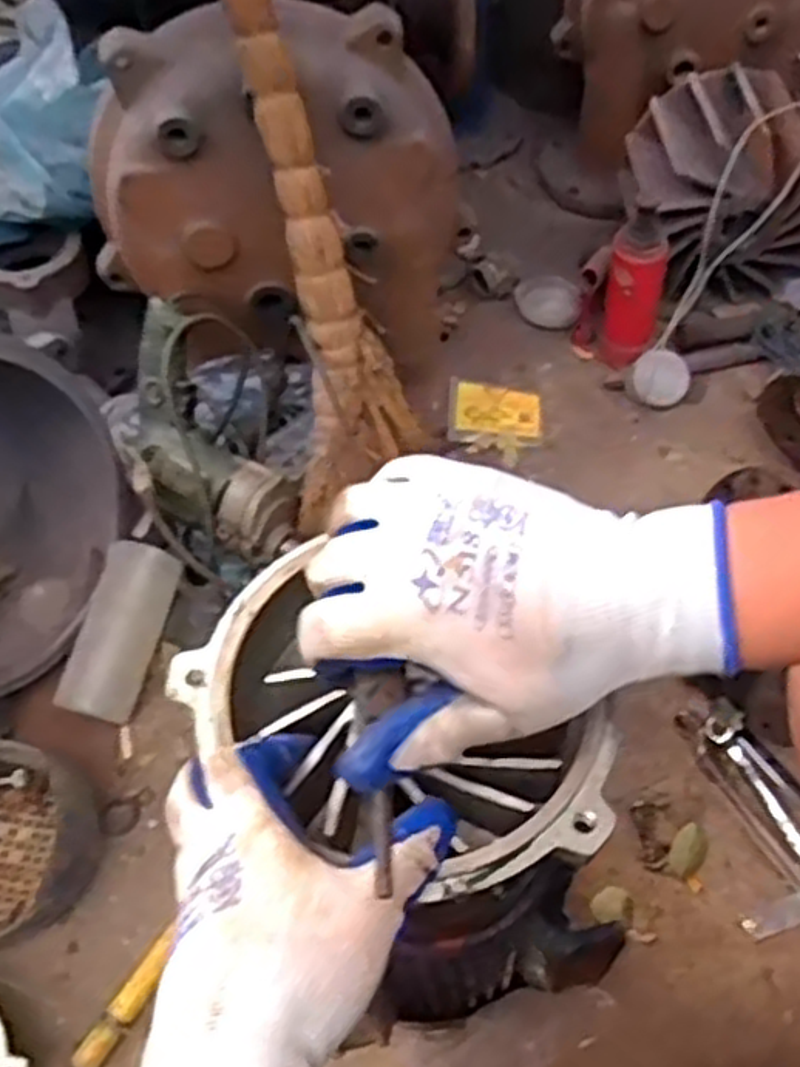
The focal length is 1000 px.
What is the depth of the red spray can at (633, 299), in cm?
112.0
